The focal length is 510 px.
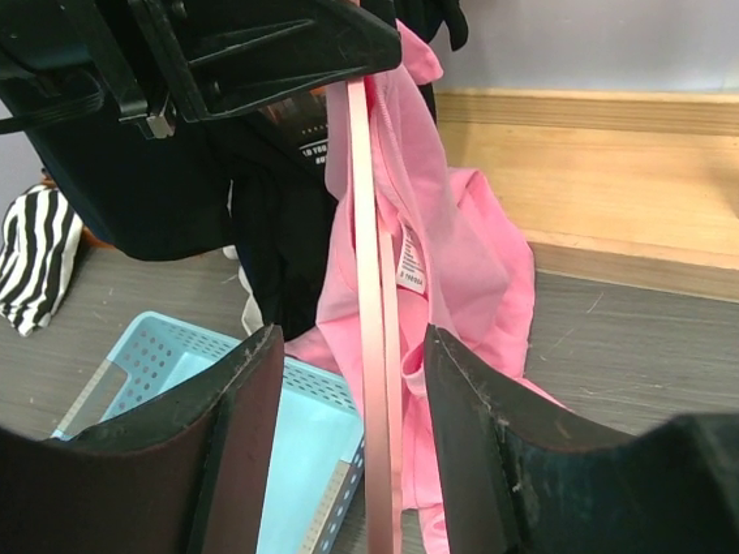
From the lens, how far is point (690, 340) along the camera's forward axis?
1.569 feet

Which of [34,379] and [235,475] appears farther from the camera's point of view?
[34,379]

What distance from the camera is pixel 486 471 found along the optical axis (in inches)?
3.02

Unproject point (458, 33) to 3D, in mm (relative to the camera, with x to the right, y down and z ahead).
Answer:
(95, -261, 546)

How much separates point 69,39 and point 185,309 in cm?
51.8

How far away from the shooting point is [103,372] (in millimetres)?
520

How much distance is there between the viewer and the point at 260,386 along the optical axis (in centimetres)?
11.6

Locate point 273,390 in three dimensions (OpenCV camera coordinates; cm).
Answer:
(-2.5, 2.9, 13.2)

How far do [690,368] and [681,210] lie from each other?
182 mm

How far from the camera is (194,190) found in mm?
407

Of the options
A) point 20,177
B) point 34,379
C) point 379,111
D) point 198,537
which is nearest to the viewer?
point 198,537

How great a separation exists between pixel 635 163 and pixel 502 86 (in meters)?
0.229

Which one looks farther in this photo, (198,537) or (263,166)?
(263,166)

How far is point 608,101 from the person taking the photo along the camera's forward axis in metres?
0.609

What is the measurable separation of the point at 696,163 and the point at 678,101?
74 mm

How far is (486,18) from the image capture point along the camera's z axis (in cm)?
65.7

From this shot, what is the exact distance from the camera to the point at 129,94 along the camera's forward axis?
6.71 inches

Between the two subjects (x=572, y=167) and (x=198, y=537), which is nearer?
(x=198, y=537)

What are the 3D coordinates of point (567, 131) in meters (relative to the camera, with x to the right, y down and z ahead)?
(0.253, -0.186, 0.655)

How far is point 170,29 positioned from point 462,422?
5.99 inches

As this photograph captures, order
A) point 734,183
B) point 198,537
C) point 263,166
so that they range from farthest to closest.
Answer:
point 734,183 → point 263,166 → point 198,537

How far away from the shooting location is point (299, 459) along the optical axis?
0.502 m

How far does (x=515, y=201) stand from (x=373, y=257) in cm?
49.0
